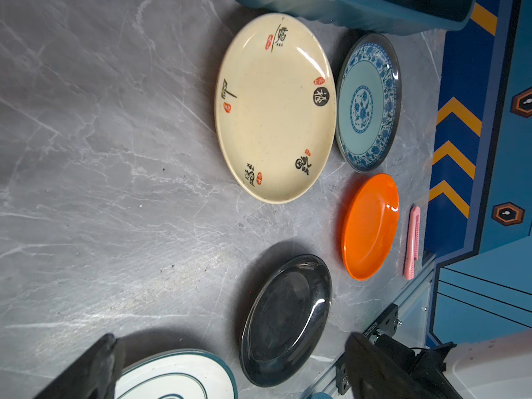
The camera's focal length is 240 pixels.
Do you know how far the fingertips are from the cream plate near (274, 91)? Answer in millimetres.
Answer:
212 mm.
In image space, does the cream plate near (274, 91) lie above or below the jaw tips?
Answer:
Above.
